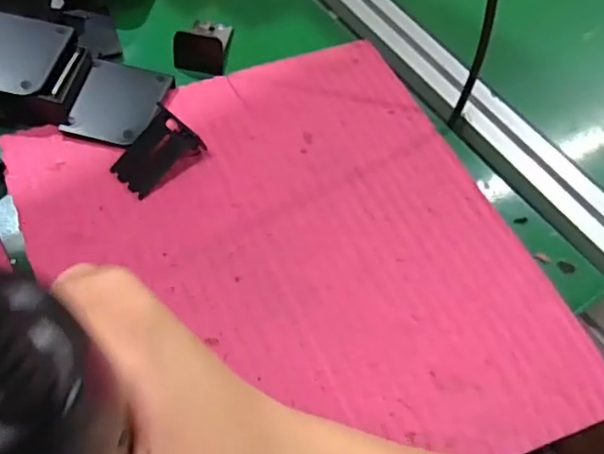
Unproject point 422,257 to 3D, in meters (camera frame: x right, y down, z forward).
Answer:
(0.077, 0.020, 0.386)

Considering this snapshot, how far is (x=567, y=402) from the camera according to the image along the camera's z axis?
355 millimetres

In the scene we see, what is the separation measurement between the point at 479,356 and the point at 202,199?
0.652 feet

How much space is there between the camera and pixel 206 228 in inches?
14.85

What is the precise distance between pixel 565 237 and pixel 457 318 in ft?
0.38

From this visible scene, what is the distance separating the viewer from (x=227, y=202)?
388 mm

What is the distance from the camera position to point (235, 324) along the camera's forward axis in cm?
34.4

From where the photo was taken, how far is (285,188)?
399mm

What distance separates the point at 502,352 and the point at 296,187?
0.540ft

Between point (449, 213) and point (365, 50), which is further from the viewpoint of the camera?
point (365, 50)

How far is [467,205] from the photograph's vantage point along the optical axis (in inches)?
16.40

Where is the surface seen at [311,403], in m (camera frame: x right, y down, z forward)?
(0.005, 0.099, 0.328)

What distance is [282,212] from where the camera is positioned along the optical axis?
39.0cm

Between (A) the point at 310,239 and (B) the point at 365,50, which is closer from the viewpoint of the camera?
(A) the point at 310,239

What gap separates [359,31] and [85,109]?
245mm

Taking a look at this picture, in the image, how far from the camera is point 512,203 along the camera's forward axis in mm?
429

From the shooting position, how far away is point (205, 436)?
0.14 metres

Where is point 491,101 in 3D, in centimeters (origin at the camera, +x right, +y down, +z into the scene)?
(14.9, -10.0, 48.2)

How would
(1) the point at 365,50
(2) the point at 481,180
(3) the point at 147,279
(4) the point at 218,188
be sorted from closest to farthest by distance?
1. (3) the point at 147,279
2. (4) the point at 218,188
3. (2) the point at 481,180
4. (1) the point at 365,50

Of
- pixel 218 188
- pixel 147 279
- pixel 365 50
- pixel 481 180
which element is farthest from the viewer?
pixel 365 50

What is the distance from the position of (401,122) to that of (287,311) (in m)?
0.18

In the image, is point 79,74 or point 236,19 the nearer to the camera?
point 79,74

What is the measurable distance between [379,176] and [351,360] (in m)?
0.14
